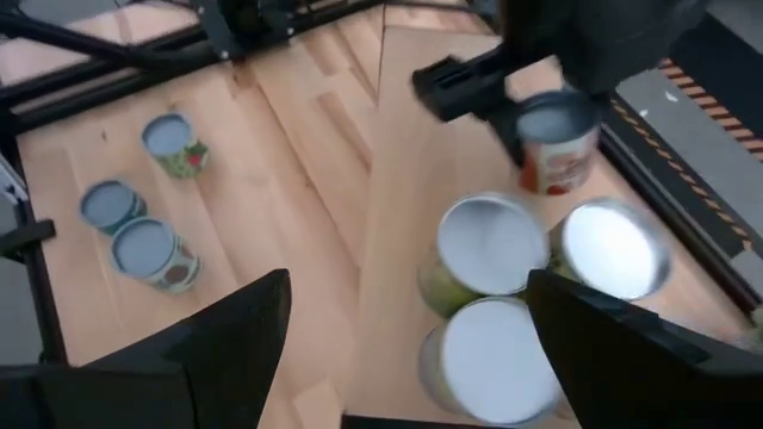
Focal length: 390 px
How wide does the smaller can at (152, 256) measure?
2.4 in.
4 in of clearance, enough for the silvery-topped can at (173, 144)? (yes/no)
Yes.
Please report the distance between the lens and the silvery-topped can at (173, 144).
18.8 in.
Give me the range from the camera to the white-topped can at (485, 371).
8.3 in.
